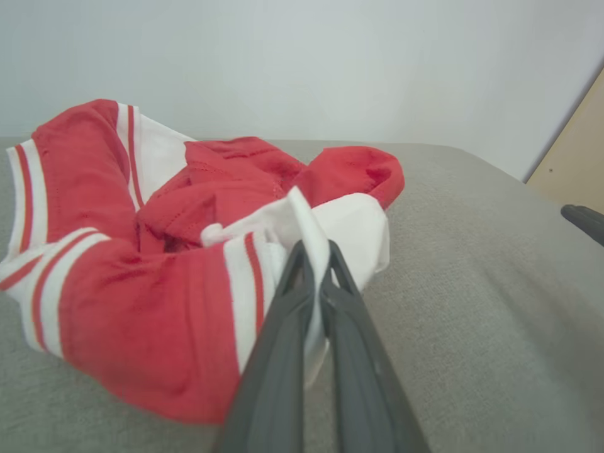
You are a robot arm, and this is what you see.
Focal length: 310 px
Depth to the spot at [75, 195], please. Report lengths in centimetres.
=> 16.5
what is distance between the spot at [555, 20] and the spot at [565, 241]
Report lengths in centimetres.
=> 72.6
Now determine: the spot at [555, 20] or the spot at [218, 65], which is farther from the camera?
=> spot at [555, 20]
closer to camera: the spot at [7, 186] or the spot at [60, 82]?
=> spot at [7, 186]
